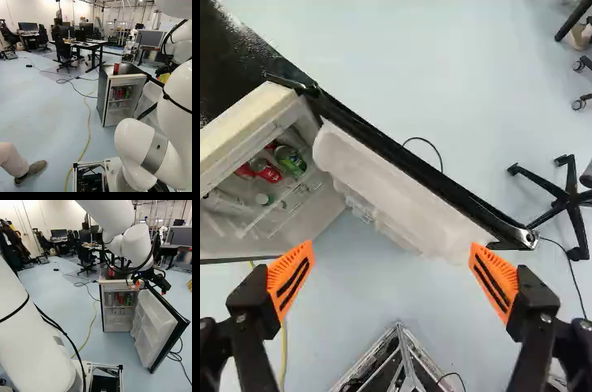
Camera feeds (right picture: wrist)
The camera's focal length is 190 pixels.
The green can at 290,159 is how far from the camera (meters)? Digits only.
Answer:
0.643
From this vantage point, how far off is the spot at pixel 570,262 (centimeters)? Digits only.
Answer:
112.9
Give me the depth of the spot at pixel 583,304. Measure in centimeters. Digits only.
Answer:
106.7
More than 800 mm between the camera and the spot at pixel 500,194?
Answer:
Yes
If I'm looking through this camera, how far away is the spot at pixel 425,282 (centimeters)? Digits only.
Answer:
103.6
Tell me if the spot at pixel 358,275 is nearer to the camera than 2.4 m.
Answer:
Yes
